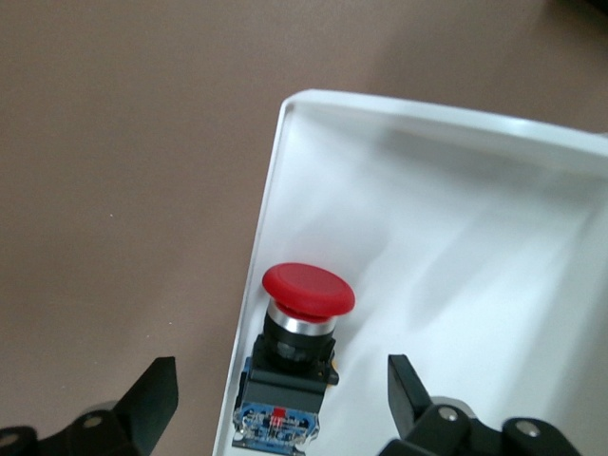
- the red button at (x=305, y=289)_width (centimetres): 4.8
